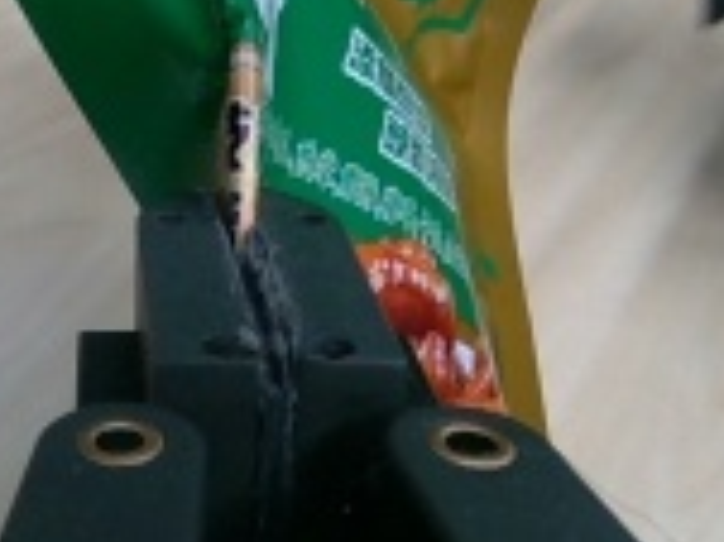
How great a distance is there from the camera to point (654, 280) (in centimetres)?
36.4

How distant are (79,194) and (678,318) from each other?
0.194 metres

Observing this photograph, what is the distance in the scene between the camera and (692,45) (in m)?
0.469

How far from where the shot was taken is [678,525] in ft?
0.999

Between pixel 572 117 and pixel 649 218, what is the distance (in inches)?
1.84

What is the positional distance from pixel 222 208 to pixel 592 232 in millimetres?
277

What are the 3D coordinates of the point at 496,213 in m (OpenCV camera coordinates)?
(0.024, -0.011, 0.205)

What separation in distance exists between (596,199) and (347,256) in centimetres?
29.4

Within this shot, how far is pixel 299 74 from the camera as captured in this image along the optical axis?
0.452ft

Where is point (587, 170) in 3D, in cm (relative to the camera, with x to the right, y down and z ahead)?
(7.6, -3.6, 38.5)

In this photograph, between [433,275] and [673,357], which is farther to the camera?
[673,357]

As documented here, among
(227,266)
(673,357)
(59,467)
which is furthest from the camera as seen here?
(673,357)

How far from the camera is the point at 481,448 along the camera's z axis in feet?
0.252

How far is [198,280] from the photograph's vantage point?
0.290ft

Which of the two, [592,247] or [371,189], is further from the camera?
[592,247]

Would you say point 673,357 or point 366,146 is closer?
point 366,146

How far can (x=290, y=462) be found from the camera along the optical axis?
81 mm

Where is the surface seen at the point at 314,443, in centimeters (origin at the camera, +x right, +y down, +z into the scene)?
(-0.4, 1.3, 8.1)

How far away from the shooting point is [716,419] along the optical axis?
0.336 meters

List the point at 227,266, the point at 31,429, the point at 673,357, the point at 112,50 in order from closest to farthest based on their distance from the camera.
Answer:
the point at 227,266
the point at 112,50
the point at 31,429
the point at 673,357

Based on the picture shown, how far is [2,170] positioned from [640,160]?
0.235m

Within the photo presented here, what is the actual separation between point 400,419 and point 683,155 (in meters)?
0.360

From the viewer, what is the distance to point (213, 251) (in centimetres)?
9.4
